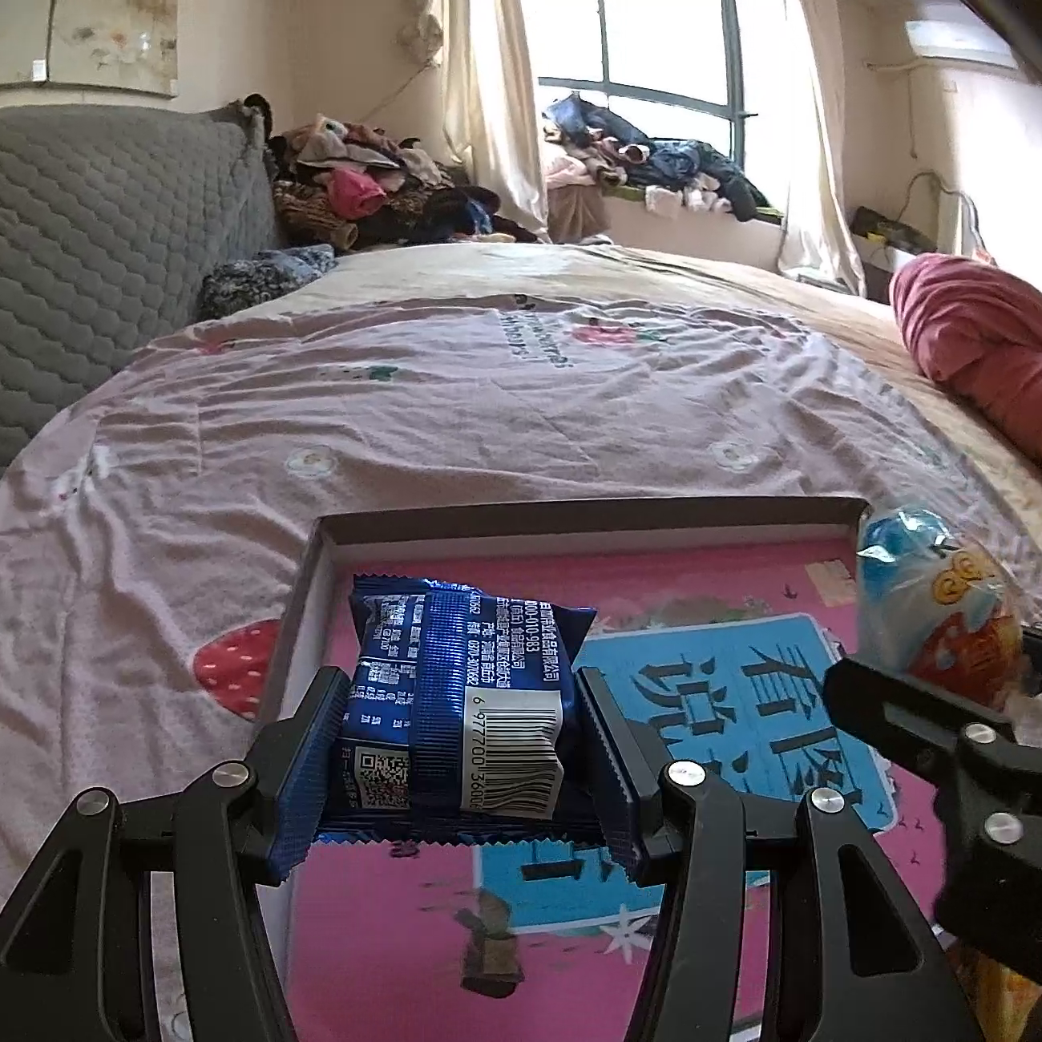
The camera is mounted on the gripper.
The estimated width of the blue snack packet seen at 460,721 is 2.0 inches.
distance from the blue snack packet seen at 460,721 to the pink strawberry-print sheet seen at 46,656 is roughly 9.8 inches
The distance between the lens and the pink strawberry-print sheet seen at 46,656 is 7.7 inches.
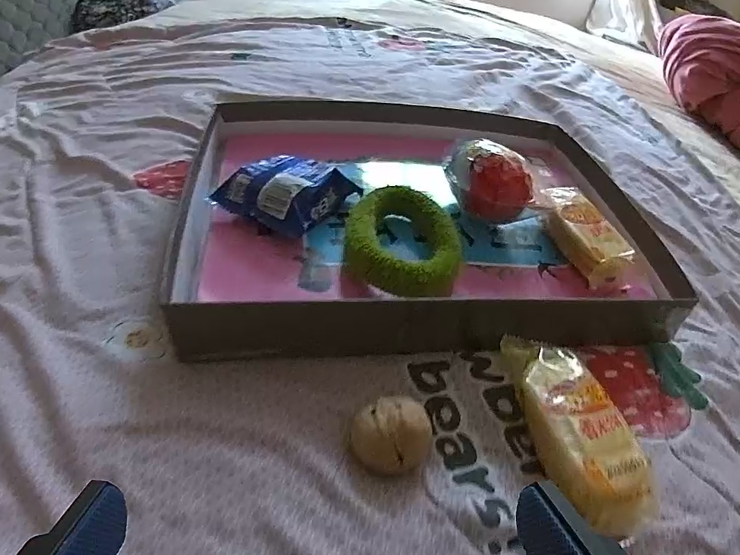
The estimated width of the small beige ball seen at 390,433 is 1.3 inches.
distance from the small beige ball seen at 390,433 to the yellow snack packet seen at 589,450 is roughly 3.2 inches
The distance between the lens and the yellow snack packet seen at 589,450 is 6.3 inches.
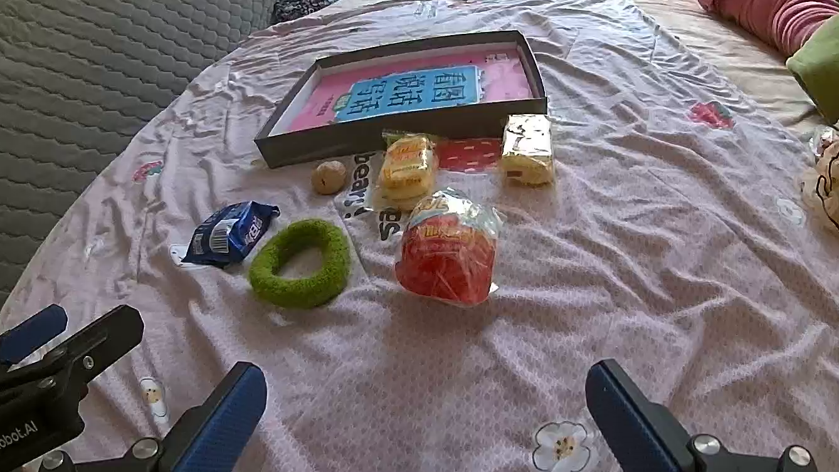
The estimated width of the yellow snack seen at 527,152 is 1.5 inches.
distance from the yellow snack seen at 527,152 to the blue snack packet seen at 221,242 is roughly 9.8 inches
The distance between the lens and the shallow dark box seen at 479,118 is 13.3 inches.
